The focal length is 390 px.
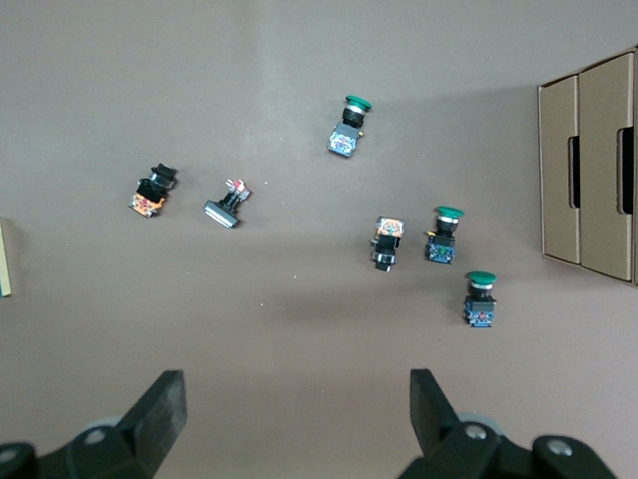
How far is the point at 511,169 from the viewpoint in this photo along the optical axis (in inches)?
21.89

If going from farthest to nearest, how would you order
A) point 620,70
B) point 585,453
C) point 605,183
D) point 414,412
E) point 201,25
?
1. point 201,25
2. point 605,183
3. point 620,70
4. point 414,412
5. point 585,453

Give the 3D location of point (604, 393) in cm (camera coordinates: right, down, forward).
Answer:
(44.9, 24.2, 60.6)

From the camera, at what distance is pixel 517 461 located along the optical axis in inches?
3.88

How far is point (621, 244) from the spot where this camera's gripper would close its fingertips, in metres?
0.420

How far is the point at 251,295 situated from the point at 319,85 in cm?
32.4

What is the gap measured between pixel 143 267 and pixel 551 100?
2.068 feet

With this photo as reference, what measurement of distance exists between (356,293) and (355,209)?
5.07 inches

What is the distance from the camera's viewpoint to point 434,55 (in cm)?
53.4

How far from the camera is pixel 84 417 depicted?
0.628 m

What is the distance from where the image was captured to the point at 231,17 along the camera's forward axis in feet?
1.740

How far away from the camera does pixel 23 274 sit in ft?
1.940

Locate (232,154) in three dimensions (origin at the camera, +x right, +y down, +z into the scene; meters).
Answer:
(-0.129, -0.126, 0.559)

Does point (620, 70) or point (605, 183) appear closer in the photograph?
point (620, 70)

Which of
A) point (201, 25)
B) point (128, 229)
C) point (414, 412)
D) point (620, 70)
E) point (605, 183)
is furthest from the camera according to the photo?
point (128, 229)

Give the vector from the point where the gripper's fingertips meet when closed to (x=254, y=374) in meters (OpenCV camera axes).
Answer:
(-0.095, 0.152, 0.447)

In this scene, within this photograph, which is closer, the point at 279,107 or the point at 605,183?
the point at 605,183

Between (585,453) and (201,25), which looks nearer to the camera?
(585,453)

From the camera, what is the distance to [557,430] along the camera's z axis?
0.617 meters

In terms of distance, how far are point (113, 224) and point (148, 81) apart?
0.215 m

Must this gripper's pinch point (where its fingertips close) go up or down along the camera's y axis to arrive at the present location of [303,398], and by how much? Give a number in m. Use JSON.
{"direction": "down", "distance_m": 0.192}

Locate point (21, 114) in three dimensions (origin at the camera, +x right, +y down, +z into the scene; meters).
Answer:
(-0.435, -0.184, 0.554)

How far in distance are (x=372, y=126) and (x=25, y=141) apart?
0.507 m

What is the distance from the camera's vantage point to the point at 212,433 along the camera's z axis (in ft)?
2.062

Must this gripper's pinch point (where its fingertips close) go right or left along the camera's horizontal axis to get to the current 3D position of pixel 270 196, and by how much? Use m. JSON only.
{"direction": "left", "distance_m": 0.064}

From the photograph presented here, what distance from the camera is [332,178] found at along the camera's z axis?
56.2cm

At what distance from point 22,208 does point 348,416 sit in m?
0.597
